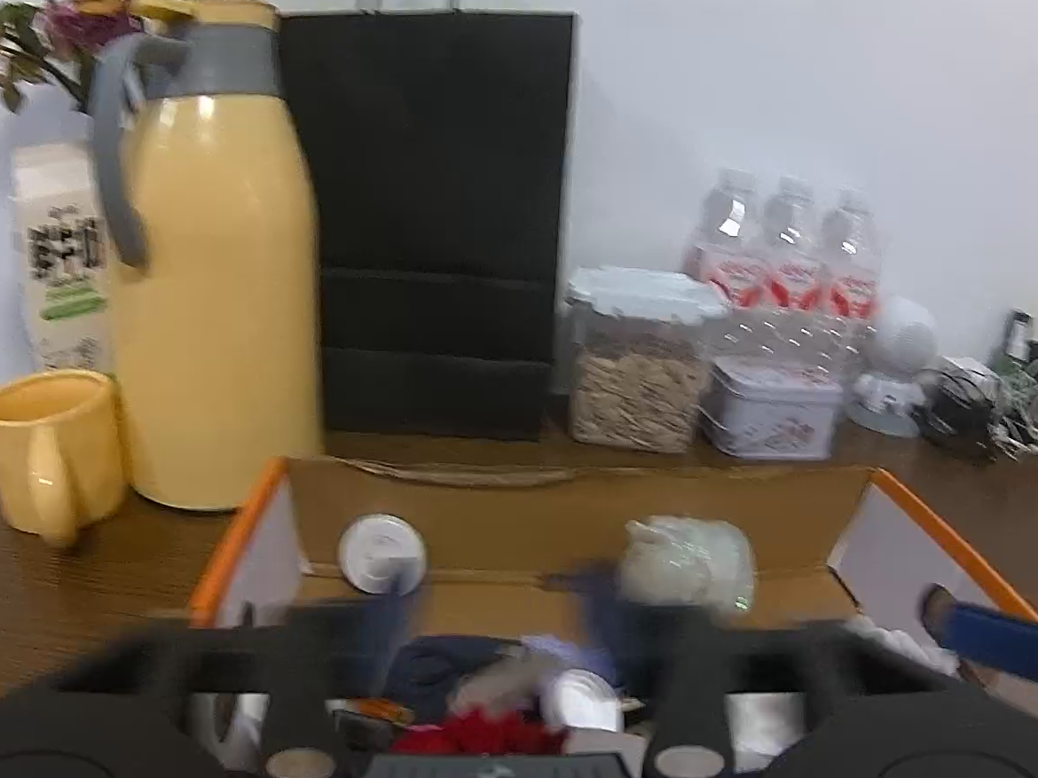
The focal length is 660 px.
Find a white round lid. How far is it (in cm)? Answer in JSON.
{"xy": [381, 546], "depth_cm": 31.5}
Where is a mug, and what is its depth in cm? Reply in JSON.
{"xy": [46, 427], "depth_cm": 30.8}
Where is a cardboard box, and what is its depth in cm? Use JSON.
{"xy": [839, 538], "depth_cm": 34.7}
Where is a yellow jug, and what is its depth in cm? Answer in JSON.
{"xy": [208, 202], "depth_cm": 32.4}
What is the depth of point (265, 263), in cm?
35.6
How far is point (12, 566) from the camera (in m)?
0.301
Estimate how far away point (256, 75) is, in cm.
33.4
